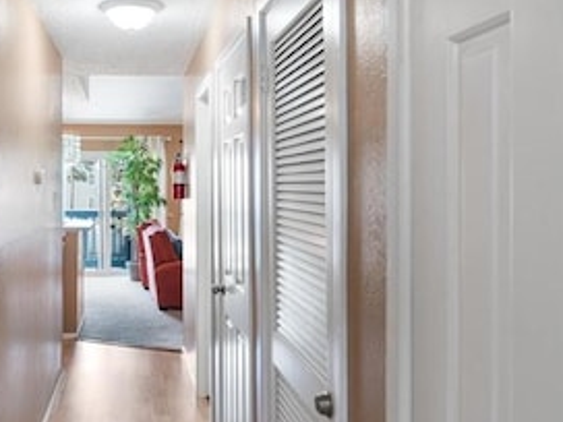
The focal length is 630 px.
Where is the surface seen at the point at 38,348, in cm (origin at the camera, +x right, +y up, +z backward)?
(-134, -76, -327)

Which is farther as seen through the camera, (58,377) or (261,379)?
(58,377)

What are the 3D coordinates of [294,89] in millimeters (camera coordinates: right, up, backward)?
(26, 335, -1806)

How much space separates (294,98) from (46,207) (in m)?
2.41

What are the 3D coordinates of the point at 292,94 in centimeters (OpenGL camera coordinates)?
(2, 33, -182)

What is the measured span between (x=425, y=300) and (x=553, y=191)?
330 mm

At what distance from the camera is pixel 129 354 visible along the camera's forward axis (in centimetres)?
516

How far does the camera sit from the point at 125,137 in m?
9.25

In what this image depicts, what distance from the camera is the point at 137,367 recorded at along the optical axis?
4791mm

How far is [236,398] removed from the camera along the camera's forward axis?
2.72 metres

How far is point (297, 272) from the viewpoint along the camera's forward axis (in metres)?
1.79

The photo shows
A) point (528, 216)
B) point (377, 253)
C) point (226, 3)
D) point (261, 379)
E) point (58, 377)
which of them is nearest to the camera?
point (528, 216)

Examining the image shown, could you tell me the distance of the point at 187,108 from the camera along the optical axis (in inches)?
184

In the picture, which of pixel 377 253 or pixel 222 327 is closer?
pixel 377 253

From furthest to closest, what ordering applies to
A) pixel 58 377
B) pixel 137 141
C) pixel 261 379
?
pixel 137 141 → pixel 58 377 → pixel 261 379

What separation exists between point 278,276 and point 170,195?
764 cm

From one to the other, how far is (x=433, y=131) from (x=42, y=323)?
3.12 meters

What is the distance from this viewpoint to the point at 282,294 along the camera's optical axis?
1956 mm

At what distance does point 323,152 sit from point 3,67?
1.45 meters

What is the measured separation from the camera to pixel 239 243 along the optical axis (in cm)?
259

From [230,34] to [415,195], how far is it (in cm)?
190

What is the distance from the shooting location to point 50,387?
3773 mm

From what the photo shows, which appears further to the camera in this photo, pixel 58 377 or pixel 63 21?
pixel 58 377
